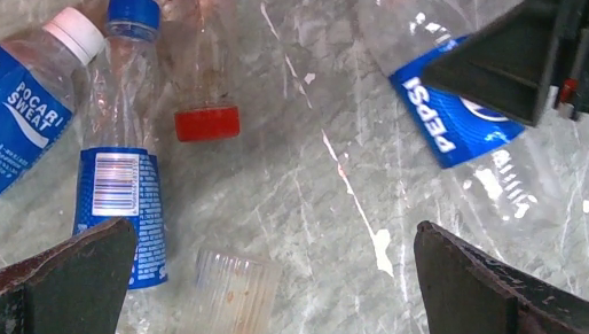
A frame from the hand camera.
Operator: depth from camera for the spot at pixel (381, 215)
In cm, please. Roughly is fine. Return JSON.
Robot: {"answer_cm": 35}
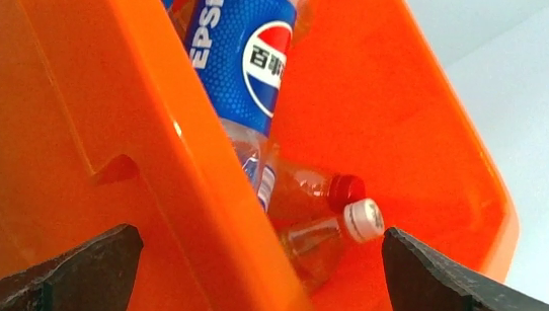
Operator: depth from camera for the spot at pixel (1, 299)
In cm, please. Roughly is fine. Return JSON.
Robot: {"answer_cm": 8}
